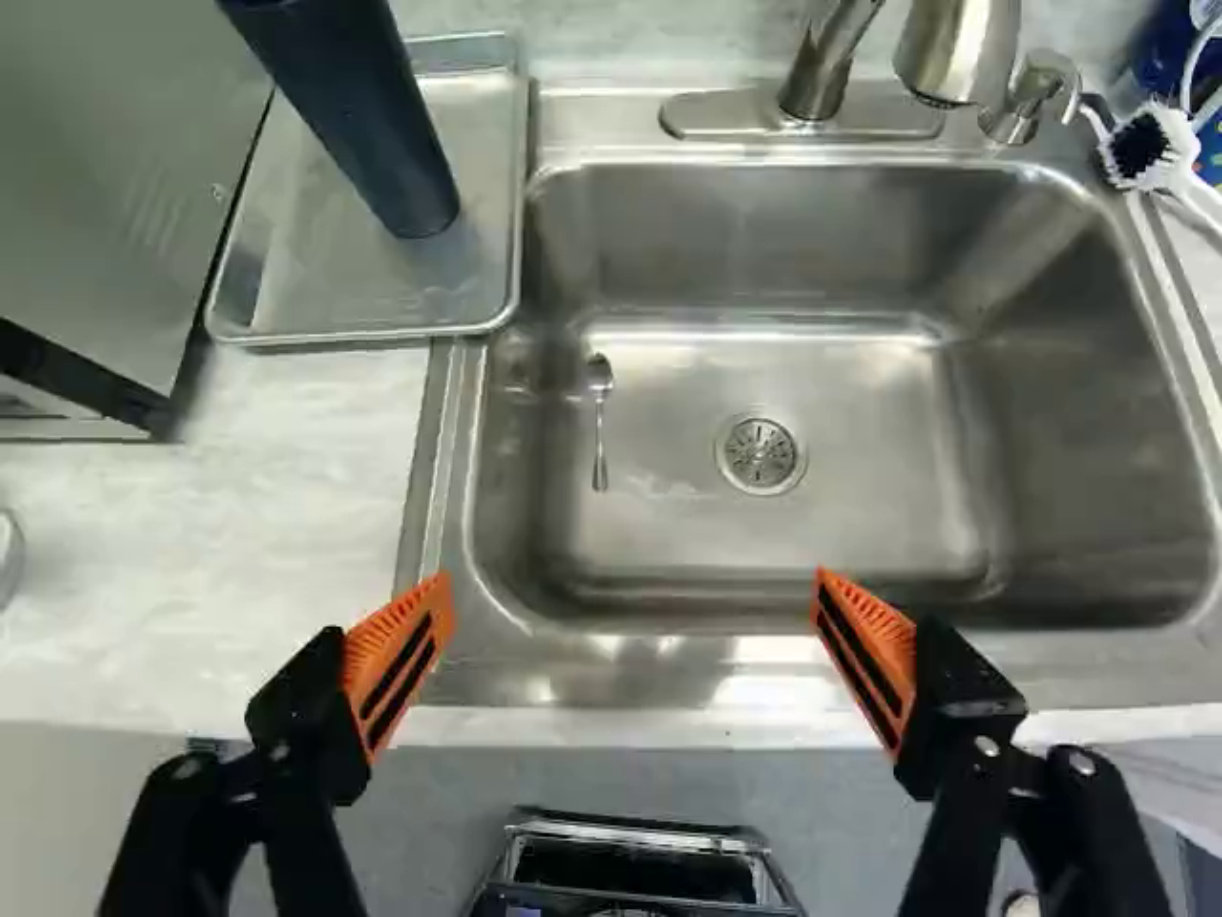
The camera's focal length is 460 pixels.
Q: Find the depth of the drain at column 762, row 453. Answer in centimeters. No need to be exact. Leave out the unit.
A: 56
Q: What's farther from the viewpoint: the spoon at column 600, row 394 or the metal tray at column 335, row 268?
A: spoon
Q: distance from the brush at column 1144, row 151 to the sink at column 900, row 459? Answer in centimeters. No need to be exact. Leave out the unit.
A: 34
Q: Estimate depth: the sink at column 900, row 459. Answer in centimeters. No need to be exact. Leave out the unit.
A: 55
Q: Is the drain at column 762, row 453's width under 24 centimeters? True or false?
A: true
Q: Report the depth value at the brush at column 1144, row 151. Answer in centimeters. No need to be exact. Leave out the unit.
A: 37
